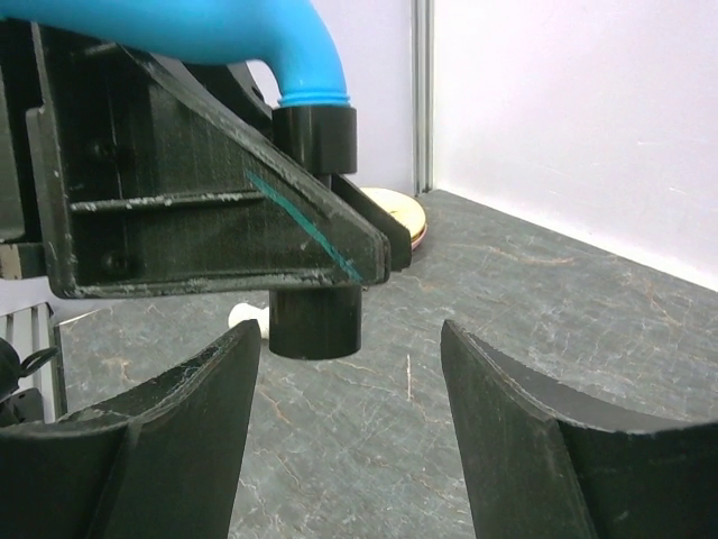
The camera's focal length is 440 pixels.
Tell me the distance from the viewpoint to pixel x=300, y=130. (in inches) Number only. 4
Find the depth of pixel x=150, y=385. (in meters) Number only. 0.09
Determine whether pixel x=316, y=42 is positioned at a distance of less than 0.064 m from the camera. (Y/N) N
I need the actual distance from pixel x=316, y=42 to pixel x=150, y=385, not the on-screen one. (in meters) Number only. 0.09
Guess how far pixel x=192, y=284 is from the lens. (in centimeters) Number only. 11
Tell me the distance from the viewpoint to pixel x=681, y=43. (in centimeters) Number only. 51
